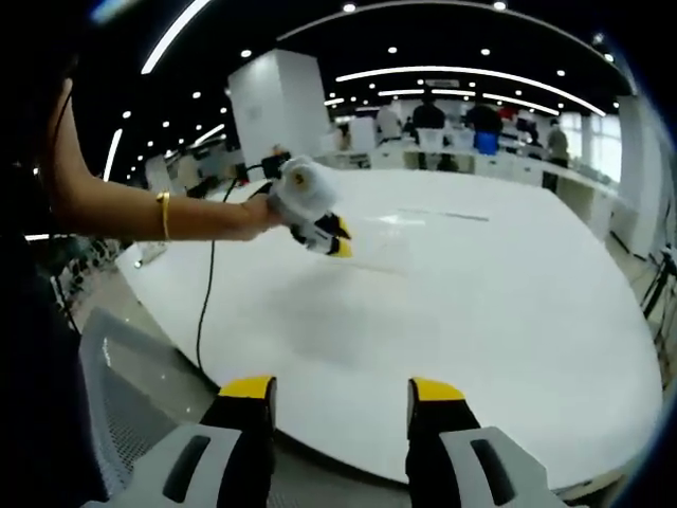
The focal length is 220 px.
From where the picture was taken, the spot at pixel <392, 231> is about 19.9 inches away.
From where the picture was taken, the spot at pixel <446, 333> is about 9.9 inches away.
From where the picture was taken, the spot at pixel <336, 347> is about 10.5 inches away.
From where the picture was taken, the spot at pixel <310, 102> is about 90.9 inches away.
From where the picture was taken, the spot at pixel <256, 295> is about 14.9 inches away.
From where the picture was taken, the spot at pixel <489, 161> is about 69.2 inches away.
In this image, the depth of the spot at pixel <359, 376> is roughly 9.0 inches.
